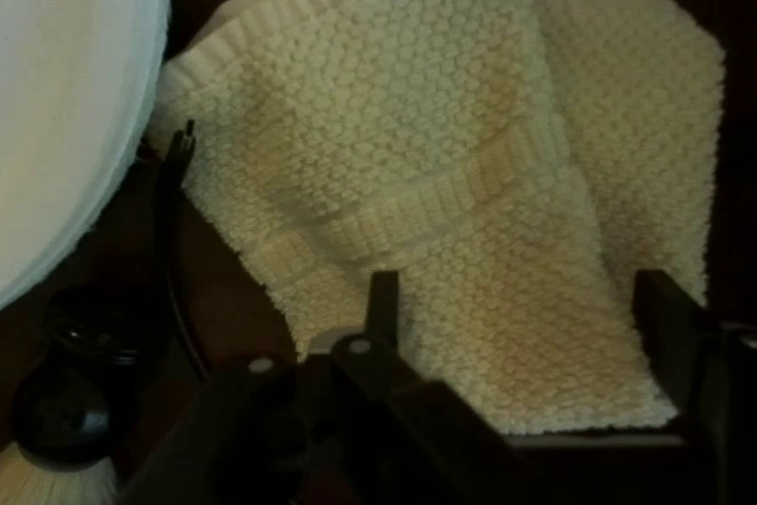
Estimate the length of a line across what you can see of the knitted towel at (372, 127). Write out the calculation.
Actual size ≈ 15.1 cm
Opposite edges: (184, 53), (702, 257)
Size in pixels = √((702 - 184)² + (257 - 53)²) = 557 px
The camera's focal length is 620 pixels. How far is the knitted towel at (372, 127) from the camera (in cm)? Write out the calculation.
Depth = focal length × actual size / size in pixels = 620 × 15.1 / 557 = 16.8 cm
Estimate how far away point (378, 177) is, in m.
0.17
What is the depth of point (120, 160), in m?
0.17
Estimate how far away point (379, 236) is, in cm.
17.2
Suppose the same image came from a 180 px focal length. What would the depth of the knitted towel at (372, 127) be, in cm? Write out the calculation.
Depth = focal length × actual size / size in pixels = 180 × 15.1 / 557 = 4.9 cm
